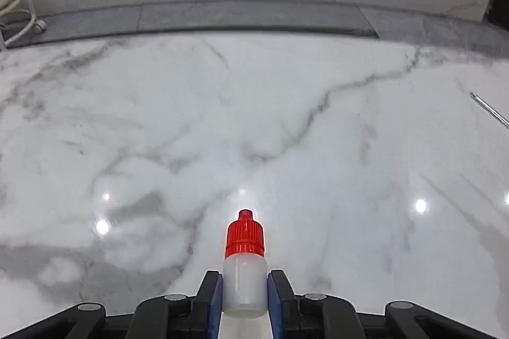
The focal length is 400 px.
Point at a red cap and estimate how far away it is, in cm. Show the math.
Position in the image: (245, 238)
Endpoints: (227, 234), (262, 231)
Size in the image = sqrt((262 - 227)^2 + (234 - 231)^2) = 35 px
True size ≈ 1.5 cm
Depth = focal length * true size / size in the image = 400 * 1.5 / 35 = 17.1 cm
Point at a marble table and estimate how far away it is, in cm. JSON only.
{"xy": [151, 129], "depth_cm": 29.6}
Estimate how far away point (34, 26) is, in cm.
111.2
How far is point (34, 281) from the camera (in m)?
0.211
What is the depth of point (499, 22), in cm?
143.3
